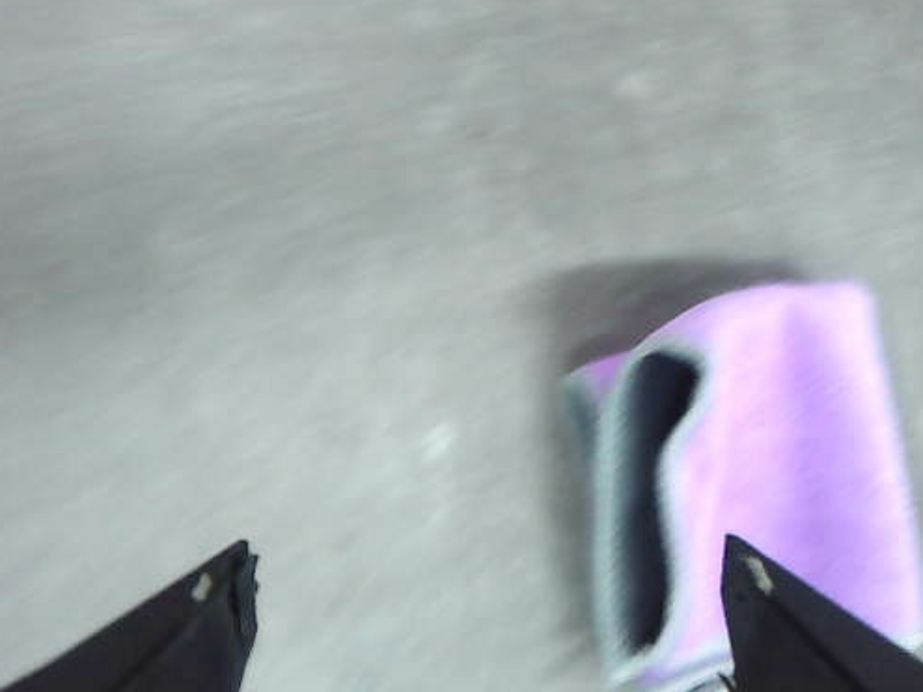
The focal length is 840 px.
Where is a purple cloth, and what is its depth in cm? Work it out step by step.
Pixel: (778, 456)
Edge pixels: (596, 516), (903, 455)
Apparent size = sqrt((903 - 596)^2 + (516 - 455)^2) = 313 px
Real size: about 11.0 cm
Depth = focal length * real size / apparent size = 840 * 11.0 / 313 = 29.5 cm
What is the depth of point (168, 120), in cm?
25.8
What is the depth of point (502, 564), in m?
0.284
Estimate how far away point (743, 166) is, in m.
0.315
